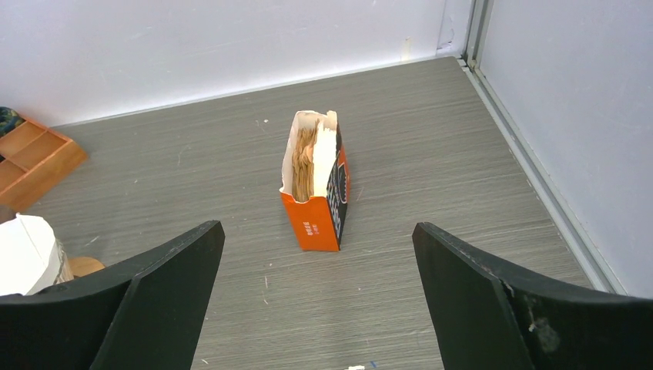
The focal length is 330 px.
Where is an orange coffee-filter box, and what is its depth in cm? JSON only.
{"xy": [316, 180], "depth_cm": 37.0}
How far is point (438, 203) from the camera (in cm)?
47.0
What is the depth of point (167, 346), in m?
0.098
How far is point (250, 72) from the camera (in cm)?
71.5
